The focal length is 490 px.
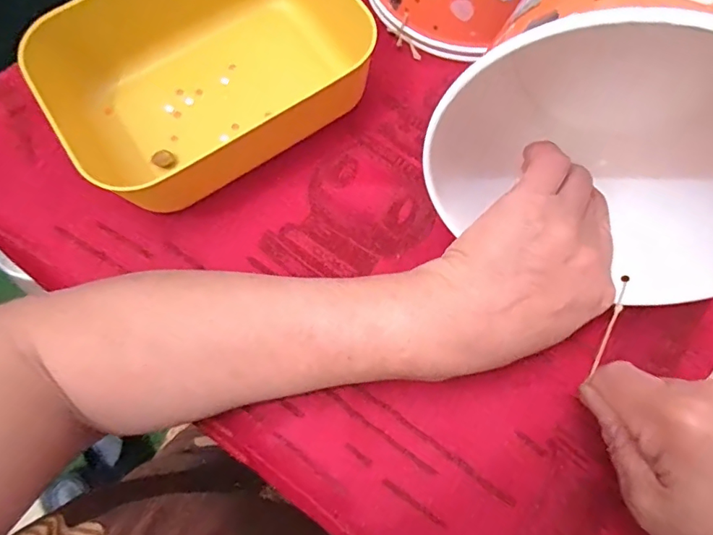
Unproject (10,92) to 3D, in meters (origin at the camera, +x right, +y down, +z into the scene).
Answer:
(-0.241, -0.123, 0.348)

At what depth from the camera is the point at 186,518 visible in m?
0.264

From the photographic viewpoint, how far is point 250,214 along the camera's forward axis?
0.325m

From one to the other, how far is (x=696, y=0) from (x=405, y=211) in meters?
0.187

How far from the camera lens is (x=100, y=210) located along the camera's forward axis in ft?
1.064

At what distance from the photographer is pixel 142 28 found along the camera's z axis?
0.333m

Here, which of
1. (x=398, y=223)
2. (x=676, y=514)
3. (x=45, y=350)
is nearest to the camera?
(x=676, y=514)

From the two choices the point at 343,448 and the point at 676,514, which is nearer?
the point at 676,514

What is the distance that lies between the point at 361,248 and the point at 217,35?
0.622 ft

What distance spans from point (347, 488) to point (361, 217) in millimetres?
161

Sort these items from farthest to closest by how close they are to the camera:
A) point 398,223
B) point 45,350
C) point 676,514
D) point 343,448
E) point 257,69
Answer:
point 257,69 → point 398,223 → point 343,448 → point 45,350 → point 676,514

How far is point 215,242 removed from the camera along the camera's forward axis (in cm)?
32.2

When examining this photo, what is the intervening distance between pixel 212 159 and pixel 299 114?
0.061m

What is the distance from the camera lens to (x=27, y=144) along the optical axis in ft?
1.107

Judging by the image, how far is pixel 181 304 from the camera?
242 millimetres

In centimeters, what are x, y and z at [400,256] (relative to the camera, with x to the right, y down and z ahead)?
(2.9, -0.8, 31.4)

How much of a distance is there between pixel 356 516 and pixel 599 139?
27.3 cm

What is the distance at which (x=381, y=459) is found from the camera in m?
0.278

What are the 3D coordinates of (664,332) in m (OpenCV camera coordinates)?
(0.185, 0.039, 0.289)

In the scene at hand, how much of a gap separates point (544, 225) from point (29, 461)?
256mm

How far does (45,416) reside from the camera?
0.730ft

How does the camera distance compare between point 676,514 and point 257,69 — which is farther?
point 257,69

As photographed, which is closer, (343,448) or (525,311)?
(525,311)
